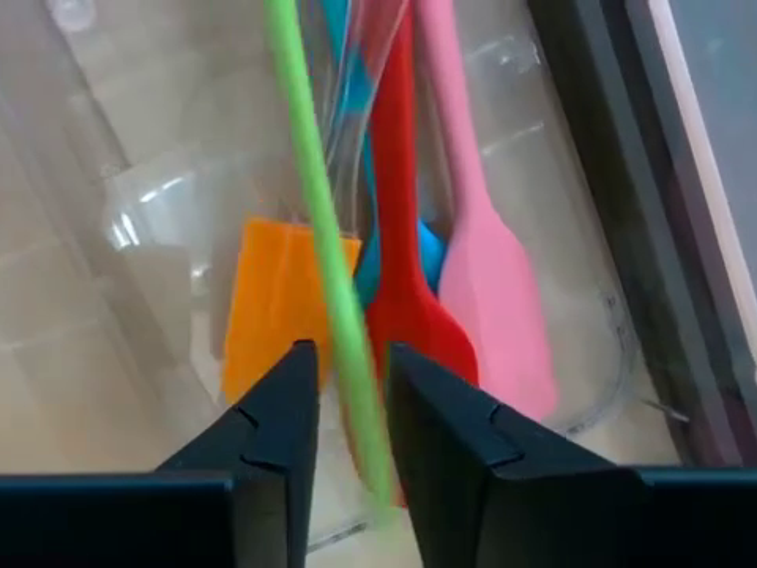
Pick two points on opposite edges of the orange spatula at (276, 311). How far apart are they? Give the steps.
Physical span ≈ 2.7 cm
Endpoints: (229, 309), (325, 315)
Span in the image = sqrt((325 - 229)^2 + (315 - 309)^2) = 96 px
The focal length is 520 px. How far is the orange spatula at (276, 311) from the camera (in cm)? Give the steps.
Distance = focal length * physical span / span in the image = 520 * 2.7 / 96 = 14.6 cm
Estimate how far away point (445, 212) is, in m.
0.148
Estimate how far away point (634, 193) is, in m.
0.150
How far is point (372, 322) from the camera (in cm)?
14.3
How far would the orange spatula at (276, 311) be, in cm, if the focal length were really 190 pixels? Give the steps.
Distance = focal length * physical span / span in the image = 190 * 2.7 / 96 = 5.3 cm
